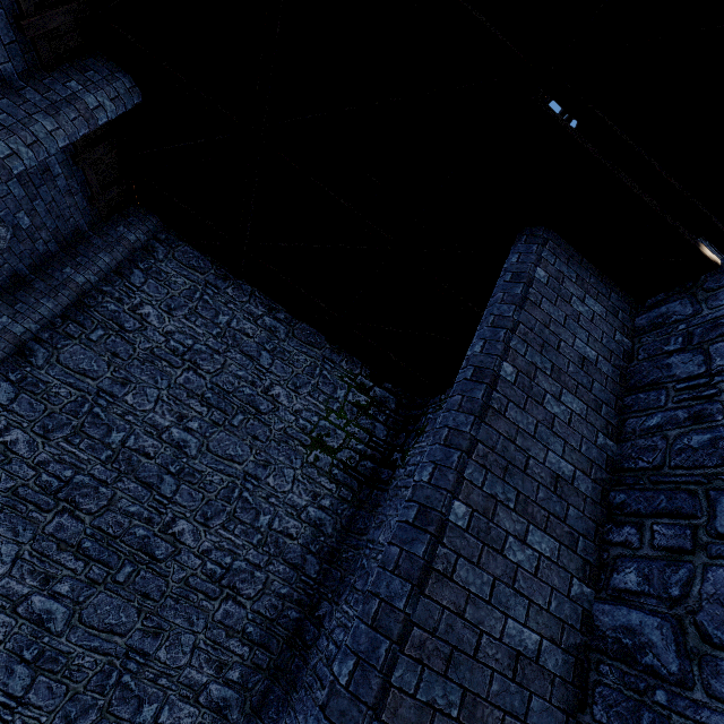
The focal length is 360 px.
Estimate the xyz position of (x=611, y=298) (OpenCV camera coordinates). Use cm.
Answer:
(328, -84, 475)

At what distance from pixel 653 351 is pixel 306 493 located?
7.11 metres

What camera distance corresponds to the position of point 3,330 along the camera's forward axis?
703cm

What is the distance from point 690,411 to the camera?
3.45 meters

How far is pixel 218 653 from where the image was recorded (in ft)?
22.9

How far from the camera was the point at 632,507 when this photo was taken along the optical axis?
3375 mm

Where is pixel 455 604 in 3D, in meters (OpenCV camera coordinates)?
(0.70, 1.82, 2.71)

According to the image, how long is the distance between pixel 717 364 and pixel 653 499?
148cm

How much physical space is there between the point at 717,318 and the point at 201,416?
28.5 feet

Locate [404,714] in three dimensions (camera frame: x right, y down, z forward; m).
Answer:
(0.28, 2.30, 2.37)

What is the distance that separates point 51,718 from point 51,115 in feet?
30.9

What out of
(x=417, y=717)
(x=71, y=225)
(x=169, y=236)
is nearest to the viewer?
(x=417, y=717)

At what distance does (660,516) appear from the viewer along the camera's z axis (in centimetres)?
313

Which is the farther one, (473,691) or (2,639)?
(2,639)

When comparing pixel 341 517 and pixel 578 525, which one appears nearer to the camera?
pixel 578 525

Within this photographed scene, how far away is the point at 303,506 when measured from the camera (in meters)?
8.37

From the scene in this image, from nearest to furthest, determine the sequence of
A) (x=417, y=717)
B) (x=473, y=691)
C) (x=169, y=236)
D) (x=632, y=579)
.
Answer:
(x=417, y=717), (x=473, y=691), (x=632, y=579), (x=169, y=236)

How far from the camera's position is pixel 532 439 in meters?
3.50

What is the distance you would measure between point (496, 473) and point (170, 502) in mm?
6905

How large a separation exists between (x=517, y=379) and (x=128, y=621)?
7.99 meters

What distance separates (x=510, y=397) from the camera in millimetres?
3564

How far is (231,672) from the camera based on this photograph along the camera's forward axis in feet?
22.8

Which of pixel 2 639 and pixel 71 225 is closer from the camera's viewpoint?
pixel 2 639
